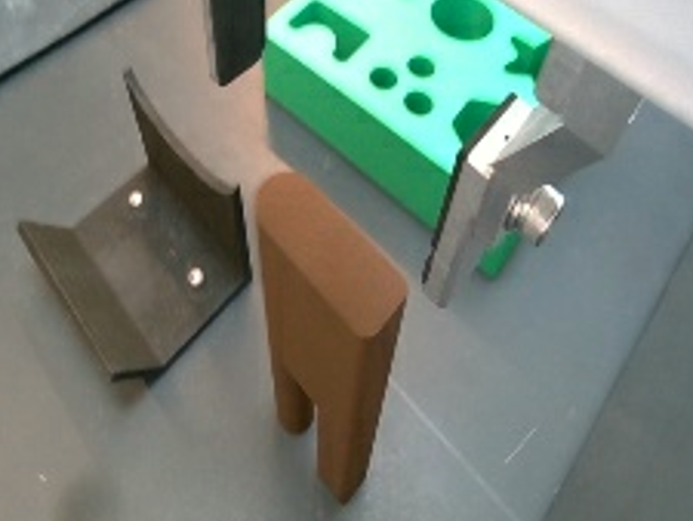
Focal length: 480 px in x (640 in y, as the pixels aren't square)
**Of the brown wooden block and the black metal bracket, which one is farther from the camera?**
the black metal bracket

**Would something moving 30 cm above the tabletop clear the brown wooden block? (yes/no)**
yes

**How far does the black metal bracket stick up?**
6.0 cm

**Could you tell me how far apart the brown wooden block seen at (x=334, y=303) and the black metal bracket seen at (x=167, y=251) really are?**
21.6 cm

